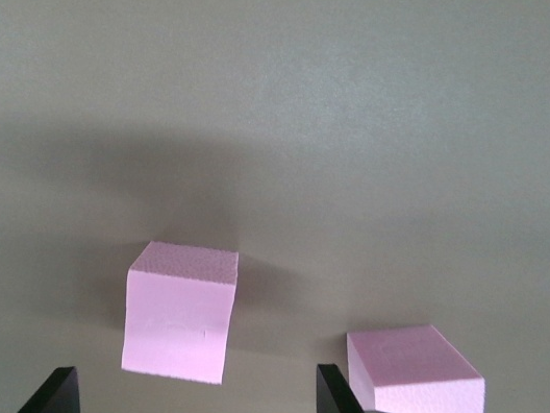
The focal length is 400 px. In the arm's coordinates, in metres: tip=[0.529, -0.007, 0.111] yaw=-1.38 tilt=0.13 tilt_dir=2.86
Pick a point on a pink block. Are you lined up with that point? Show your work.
Pink block: pixel (181, 287)
Where the gripper would land: (209, 311)
Gap right in the picture ≈ -0.015 m
Gap up in the picture ≈ 0.014 m
Picture right, in the arm's axes = (cos(yaw), sin(yaw)) = (cos(-1.38), sin(-1.38)) = (0.190, -0.982)
Picture up, in the arm's axes = (-sin(yaw), cos(yaw)) = (0.982, 0.190)
Move = gap right × picture right + gap up × picture up = -0.015 × (0.190, -0.982) + 0.014 × (0.982, 0.190) = (0.011, 0.017) m
Goal = tip + move = (0.529, -0.007) + (0.011, 0.017) = (0.540, 0.010) m
Length of the move = √(0.011² + 0.017²) = 0.02025 m
Lined up (within 0.02 m)? 0.02025 ≥ 0.02, so no
